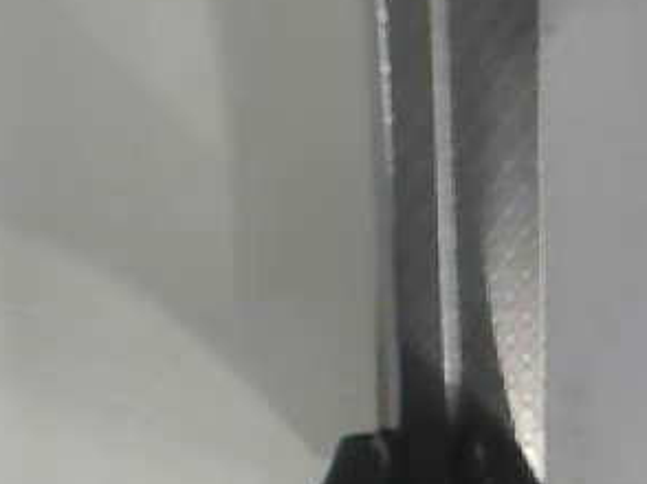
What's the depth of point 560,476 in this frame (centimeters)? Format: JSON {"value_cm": 15.1}
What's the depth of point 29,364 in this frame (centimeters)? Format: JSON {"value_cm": 14.8}
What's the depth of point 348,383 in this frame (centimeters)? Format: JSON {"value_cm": 15.0}
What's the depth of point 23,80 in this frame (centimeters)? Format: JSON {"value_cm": 13.4}
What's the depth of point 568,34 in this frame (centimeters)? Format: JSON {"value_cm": 13.1}
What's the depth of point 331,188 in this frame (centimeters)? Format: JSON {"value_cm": 14.0}
